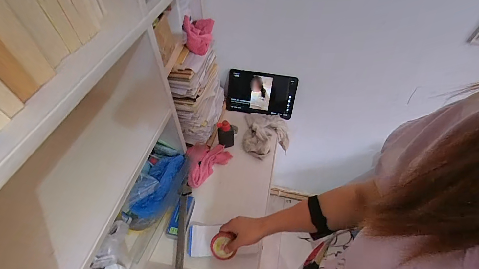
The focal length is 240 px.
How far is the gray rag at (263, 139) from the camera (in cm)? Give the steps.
Endpoints: (242, 140), (289, 140)
Physical size ≈ 16.8 cm
Apparent size = 289 − 242 = 47 px
Distance = focal length × physical size ÷ apparent size = 240 × 16.8 ÷ 47 = 85.8 cm
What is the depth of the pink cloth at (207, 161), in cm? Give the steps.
Endpoints: (187, 156), (232, 156)
Physical size ≈ 14.5 cm
Apparent size = 232 − 187 = 45 px
Distance = focal length × physical size ÷ apparent size = 240 × 14.5 ÷ 45 = 77.3 cm
